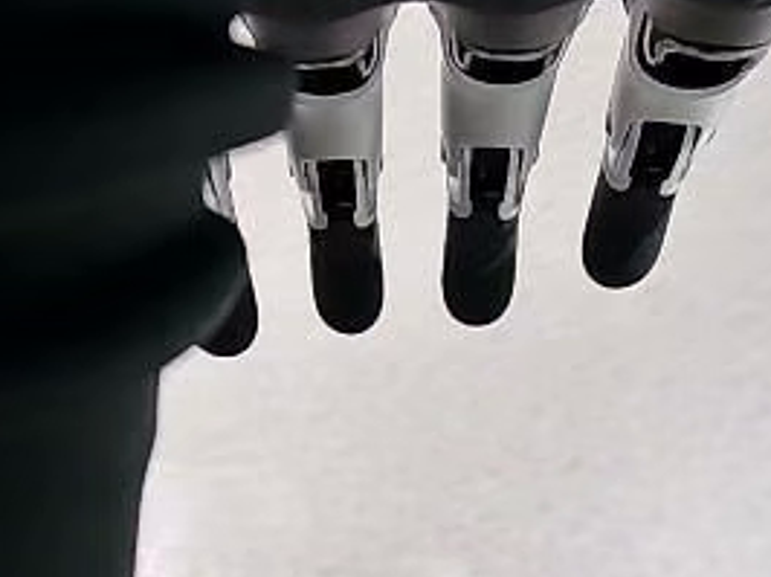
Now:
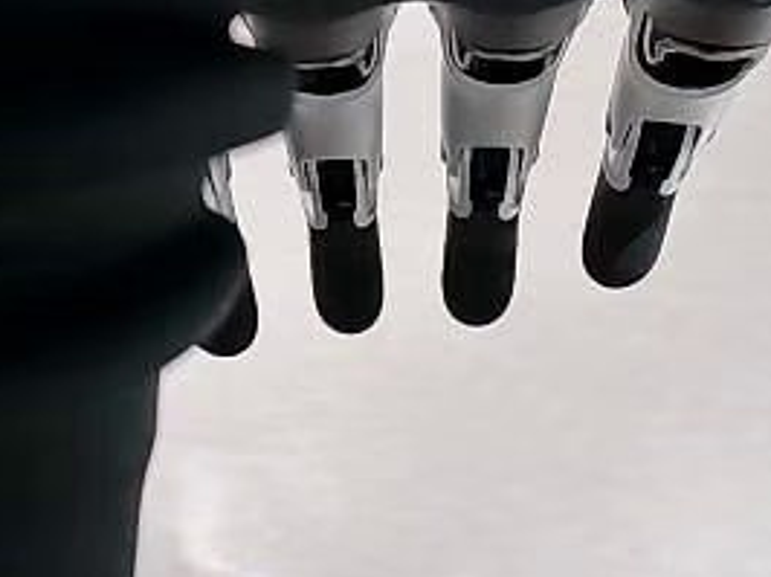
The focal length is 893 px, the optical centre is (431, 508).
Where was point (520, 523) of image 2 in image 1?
[492, 520]
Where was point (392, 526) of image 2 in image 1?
[361, 531]
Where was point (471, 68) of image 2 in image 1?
on the gripper
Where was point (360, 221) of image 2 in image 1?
on the gripper
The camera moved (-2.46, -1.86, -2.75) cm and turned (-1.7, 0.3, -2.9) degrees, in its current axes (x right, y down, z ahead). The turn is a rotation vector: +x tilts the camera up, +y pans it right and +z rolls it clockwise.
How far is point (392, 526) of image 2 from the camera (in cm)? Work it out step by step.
Match in image 1: (361, 531)
Lens distortion: small
Corrected for the turn = (361, 531) rotated by (1.7, -0.3, 2.9) degrees = (356, 501)
Parallax in x = 356 − 392 = -36 px
Pixels from centre = 356 − 431 = -75 px
Depth = (focal length × move right − pixels from centre × move ahead) / parallax = (893 × (-2.46) − (-75) × (-2.75)) / (-36) = (-2196.78 − 206.25) / (-36) = -2403.03 / (-36) = 66.8 cm
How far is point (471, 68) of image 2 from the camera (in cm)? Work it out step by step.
Match in image 1: it moves with the camera, so can't triangulate
Estimated depth ≈ 12.9 cm
